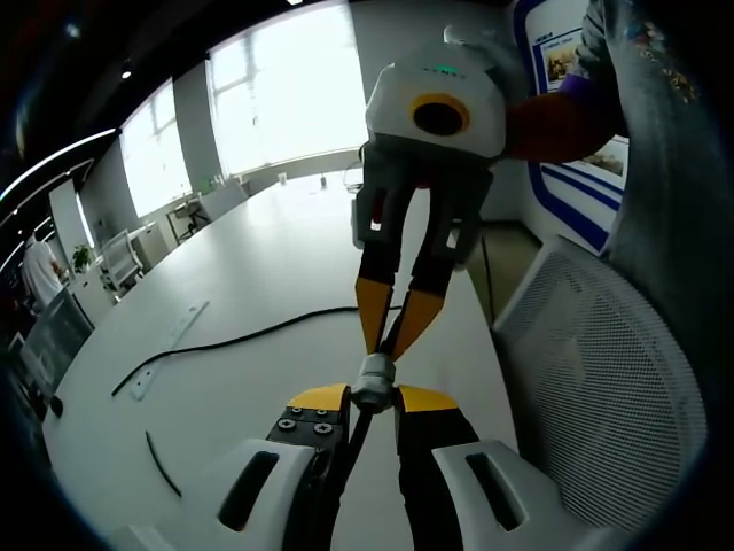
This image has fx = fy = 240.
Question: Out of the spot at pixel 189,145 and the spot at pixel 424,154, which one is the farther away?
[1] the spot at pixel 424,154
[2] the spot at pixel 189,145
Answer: 2

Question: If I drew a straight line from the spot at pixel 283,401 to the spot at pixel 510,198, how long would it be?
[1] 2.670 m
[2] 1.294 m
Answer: 1

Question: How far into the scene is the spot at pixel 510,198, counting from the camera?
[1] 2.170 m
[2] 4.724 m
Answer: 1

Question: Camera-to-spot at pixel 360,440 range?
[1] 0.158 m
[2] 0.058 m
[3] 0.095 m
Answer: 3

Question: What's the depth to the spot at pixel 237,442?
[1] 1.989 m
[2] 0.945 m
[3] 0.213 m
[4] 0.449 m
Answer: 3

